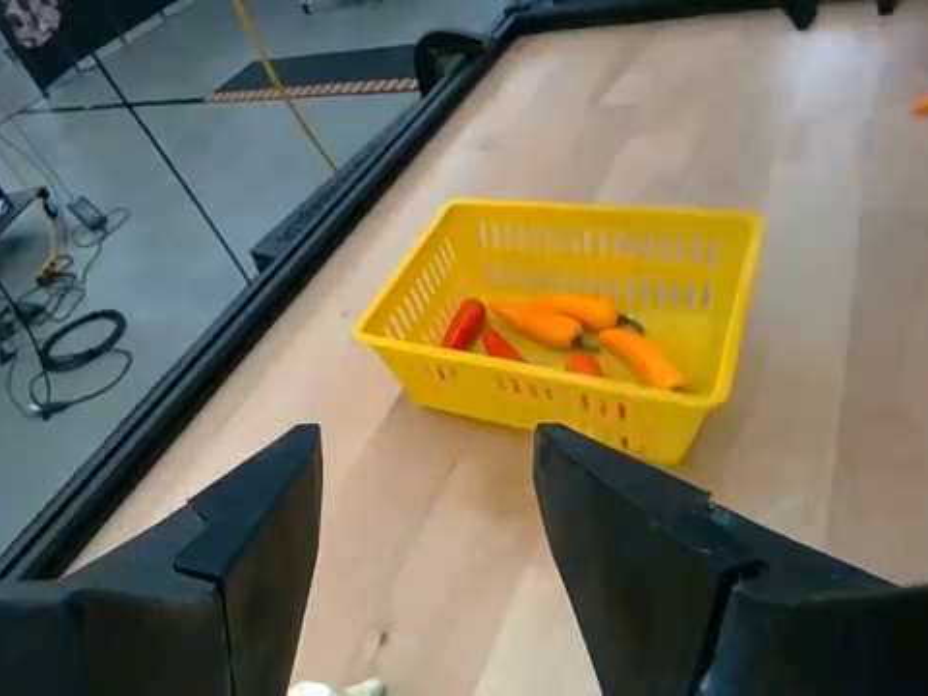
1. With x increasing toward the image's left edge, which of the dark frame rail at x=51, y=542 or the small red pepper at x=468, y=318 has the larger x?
the dark frame rail
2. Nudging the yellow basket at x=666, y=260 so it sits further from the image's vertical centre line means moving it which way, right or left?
right
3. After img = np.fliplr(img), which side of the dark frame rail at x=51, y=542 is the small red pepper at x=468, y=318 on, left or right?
left
